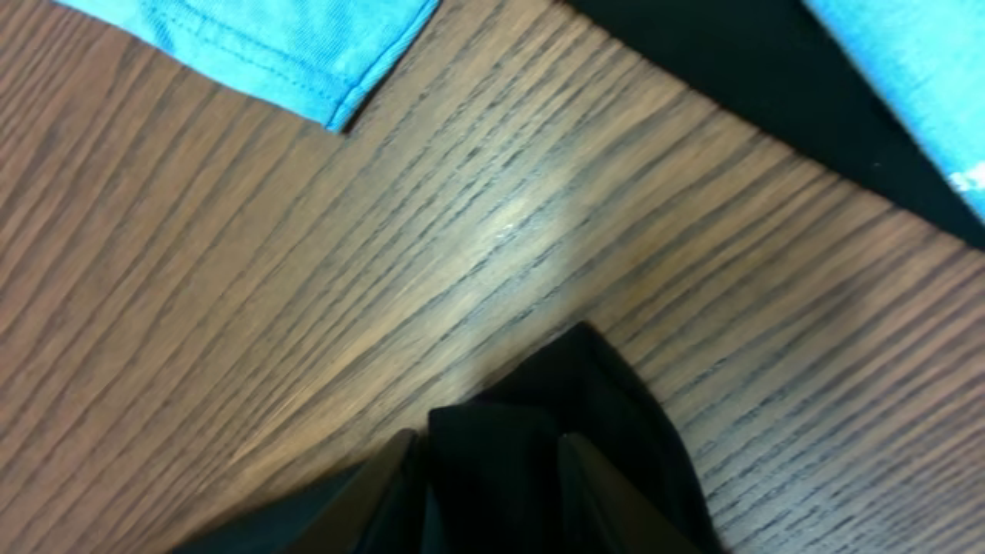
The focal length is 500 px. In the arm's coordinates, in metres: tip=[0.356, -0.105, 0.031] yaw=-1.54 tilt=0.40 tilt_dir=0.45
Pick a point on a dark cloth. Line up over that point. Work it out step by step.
Dark cloth: at (473, 494)
Going straight down, the gripper lands at: (512, 395)
Gap right in the image ≈ -0.010 m
Gap up in the image ≈ -0.027 m
Image right, in the arm's axes = (cos(yaw), sin(yaw)) = (cos(-1.54), sin(-1.54)) = (0.031, -1.000)
Image up, in the arm's axes = (-sin(yaw), cos(yaw)) = (1.000, 0.031)
Move = gap right × image right + gap up × image up = -0.010 × (0.031, -1.000) + (-0.027) × (1.000, 0.031) = (-0.027, 0.009) m
New position = tip + move = (0.356, -0.105) + (-0.027, 0.009) = (0.329, -0.096) m
Distance to move = √((-0.027)² + 0.009²) = 0.028 m
Lined up before moving (within 0.02 m)? 0.028 ≥ 0.02, so no
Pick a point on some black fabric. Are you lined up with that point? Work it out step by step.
Black fabric: at (750, 51)
Going straight down, the gripper lands at: (512, 395)
Gap right in the image ≈ 0.054 m
Gap up in the image ≈ 0.084 m
Image right, in the arm's axes = (cos(yaw), sin(yaw)) = (cos(-1.54), sin(-1.54)) = (0.031, -1.000)
Image up, in the arm's axes = (-sin(yaw), cos(yaw)) = (1.000, 0.031)
Move = gap right × image right + gap up × image up = 0.054 × (0.031, -1.000) + 0.084 × (1.000, 0.031) = (0.086, -0.051) m
New position = tip + move = (0.356, -0.105) + (0.086, -0.051) = (0.442, -0.156) m
Distance to move = √(0.086² + (-0.051)²) = 0.100 m
Lined up (within 0.02 m)? 0.100 ≥ 0.02, so no
